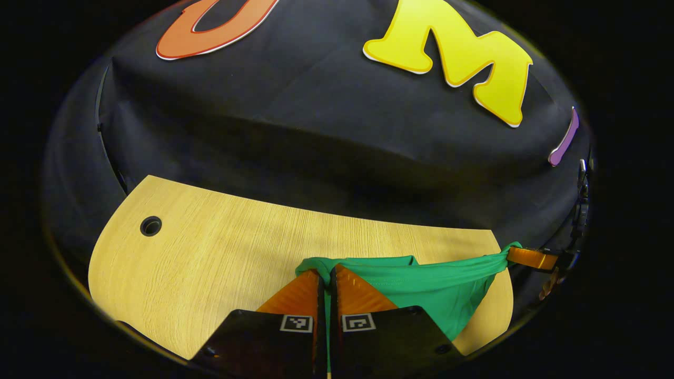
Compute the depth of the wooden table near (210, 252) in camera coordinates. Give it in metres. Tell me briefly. The distance from the camera to the wooden table near (210, 252) is 0.203 metres.
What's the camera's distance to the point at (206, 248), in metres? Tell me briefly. Seen from the camera, the point at (206, 248) lies at a depth of 0.204 metres.
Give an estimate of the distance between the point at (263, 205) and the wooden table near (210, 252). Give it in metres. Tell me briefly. The Euclidean distance from the point at (263, 205) to the wooden table near (210, 252) measures 0.156 metres.
